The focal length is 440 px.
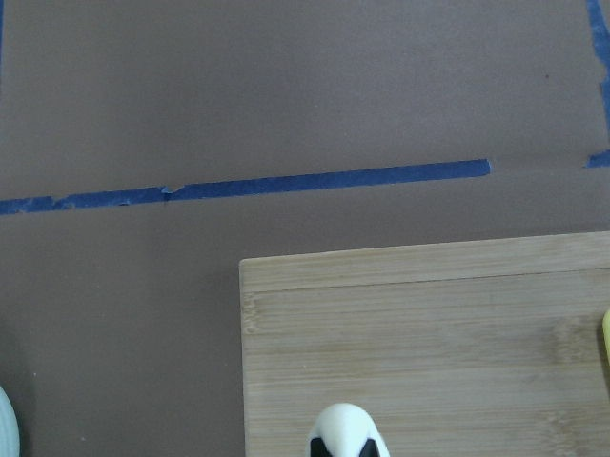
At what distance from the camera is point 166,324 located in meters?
0.27

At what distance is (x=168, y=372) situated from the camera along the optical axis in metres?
0.27

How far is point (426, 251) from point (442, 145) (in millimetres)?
69

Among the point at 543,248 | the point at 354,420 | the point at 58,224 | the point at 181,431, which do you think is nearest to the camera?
the point at 354,420

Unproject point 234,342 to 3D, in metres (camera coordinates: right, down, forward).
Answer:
(-0.043, 0.069, 0.264)

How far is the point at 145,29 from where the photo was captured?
0.30 metres

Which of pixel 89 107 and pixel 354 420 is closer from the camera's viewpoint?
pixel 354 420

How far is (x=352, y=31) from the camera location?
0.28 m

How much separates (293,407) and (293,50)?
8.58 inches

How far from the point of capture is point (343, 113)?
0.28 meters

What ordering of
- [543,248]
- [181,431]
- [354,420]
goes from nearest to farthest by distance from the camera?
[354,420]
[543,248]
[181,431]

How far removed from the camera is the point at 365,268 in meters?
0.24

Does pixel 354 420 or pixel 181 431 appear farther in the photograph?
pixel 181 431

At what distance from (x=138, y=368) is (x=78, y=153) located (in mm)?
147

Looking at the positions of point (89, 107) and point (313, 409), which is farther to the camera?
point (89, 107)

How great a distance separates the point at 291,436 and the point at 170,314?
102mm

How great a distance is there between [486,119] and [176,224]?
0.659ft

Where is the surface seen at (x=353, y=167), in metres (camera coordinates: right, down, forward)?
(0.029, -0.037, 0.270)

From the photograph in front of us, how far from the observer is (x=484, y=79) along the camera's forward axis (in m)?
0.27

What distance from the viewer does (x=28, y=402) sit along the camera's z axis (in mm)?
275

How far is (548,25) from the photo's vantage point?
10.54 inches

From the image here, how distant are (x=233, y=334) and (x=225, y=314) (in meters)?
0.01

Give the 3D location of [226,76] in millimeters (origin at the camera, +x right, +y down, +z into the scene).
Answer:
(-52, -99, 290)
